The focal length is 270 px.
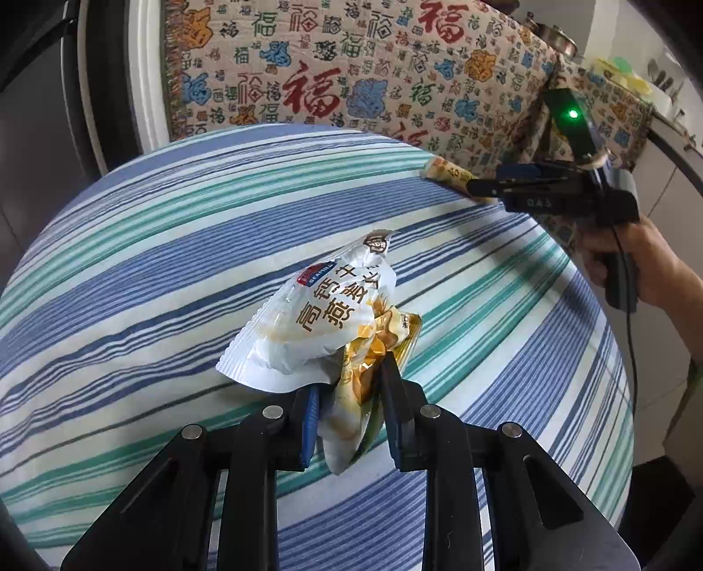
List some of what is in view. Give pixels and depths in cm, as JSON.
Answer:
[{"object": "yellow-gold snack wrapper", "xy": [365, 387], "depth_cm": 10.2}, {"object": "striped tablecloth", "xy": [154, 272], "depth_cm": 15.2}, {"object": "white wrapper", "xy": [317, 321], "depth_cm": 9.4}]

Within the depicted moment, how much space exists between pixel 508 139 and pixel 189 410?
902 mm

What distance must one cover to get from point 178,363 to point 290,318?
0.08 metres

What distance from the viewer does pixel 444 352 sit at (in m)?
0.15

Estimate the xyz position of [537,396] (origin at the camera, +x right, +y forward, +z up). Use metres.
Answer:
(0.125, 0.139, -0.070)

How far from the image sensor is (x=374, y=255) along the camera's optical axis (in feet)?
0.38

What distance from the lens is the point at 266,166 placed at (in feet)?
0.83

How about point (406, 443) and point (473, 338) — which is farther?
point (473, 338)

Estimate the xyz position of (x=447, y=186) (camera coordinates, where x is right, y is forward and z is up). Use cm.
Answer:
(11.6, 28.6, 12.2)

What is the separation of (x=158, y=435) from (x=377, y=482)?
10.8 centimetres

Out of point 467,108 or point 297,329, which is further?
point 467,108

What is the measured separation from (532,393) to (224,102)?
0.62 m

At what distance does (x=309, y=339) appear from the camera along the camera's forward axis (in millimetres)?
93

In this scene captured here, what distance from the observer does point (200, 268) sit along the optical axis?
0.528 feet

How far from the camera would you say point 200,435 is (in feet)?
0.20

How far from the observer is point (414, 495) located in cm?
9.9

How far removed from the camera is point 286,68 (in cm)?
37.7

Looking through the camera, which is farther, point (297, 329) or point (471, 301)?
point (471, 301)
